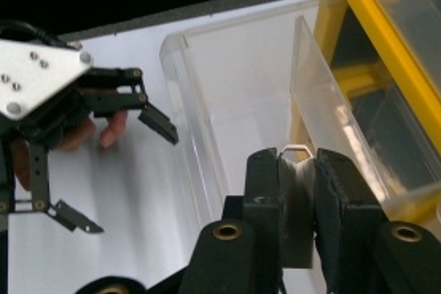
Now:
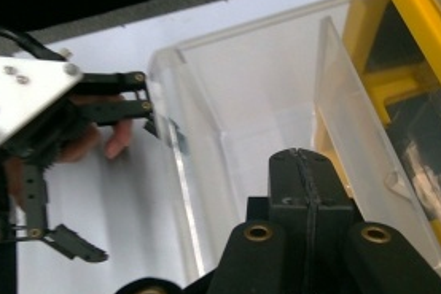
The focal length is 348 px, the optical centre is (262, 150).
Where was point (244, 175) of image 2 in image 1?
[226, 167]
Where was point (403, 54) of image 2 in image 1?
[361, 55]
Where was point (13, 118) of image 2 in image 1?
[35, 95]
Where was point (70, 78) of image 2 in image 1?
[84, 65]
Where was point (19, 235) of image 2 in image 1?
[25, 208]
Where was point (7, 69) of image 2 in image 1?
[32, 54]
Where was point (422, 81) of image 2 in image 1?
[378, 78]
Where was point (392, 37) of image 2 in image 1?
[351, 39]
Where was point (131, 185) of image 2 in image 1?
[120, 174]
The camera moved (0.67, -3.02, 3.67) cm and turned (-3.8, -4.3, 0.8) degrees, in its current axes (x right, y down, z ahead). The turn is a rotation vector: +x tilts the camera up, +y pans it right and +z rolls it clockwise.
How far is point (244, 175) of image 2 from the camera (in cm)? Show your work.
In image 1: (226, 167)
Lens distortion: small
With the camera's turn undone = (226, 167) rotated by (3.8, 4.3, -0.8) degrees = (252, 144)
Shift in y = 144 - 175 = -31 px
Pixels from centre = 144 - 150 = -6 px
Depth = (focal length * move down - pixels from centre * move ahead) / shift = (348 * (-3.02) - (-6) * 3.67) / (-31) = (-1050.96 - (-22.02)) / (-31) = -1028.94 / (-31) = 33.2 cm
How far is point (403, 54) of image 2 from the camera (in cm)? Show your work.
In image 1: (361, 55)
Lens distortion: small
With the camera's turn undone = (361, 55) rotated by (3.8, 4.3, -0.8) degrees = (391, 25)
Shift in y = 25 - 54 = -29 px
Pixels from centre = 25 - 150 = -125 px
Depth = (focal length * move down - pixels from centre * move ahead) / shift = (348 * (-3.02) - (-125) * 3.67) / (-29) = (-1050.96 - (-458.75)) / (-29) = -592.21 / (-29) = 20.4 cm
